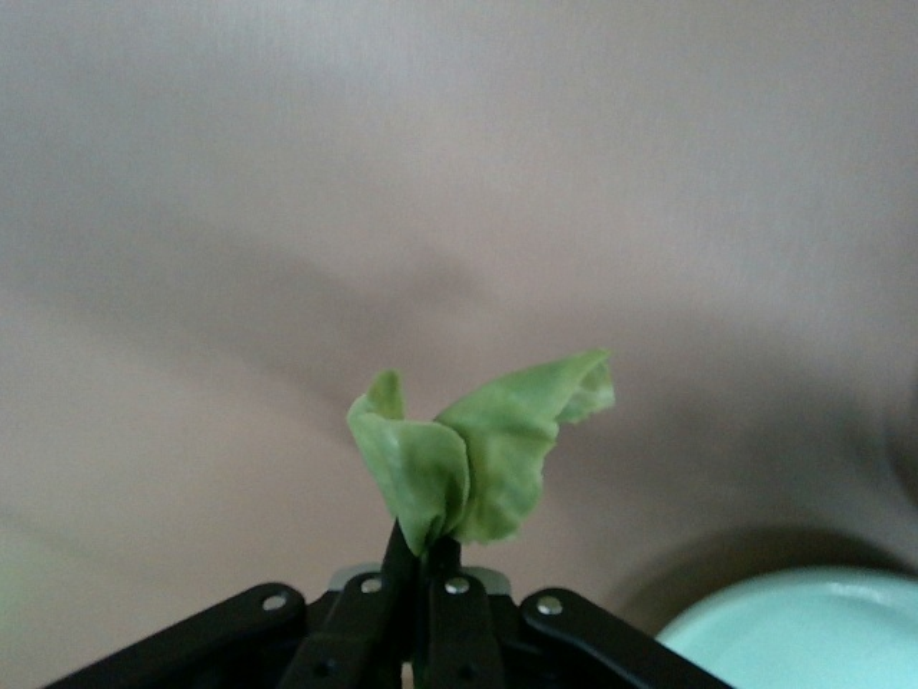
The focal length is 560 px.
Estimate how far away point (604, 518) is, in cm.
26.6
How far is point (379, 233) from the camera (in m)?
0.236
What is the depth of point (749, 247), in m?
0.221
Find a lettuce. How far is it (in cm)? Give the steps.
Location: (456, 474)
Opposite edges: (478, 390), (493, 540)
Size in pixels = √((493 − 478)² + (540 − 390)²) = 151 px
True size ≈ 3.6 cm
Depth = focal length × true size ÷ size in pixels = 560 × 3.6 ÷ 151 = 13.4 cm
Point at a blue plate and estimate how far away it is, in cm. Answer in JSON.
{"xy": [821, 627], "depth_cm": 25.9}
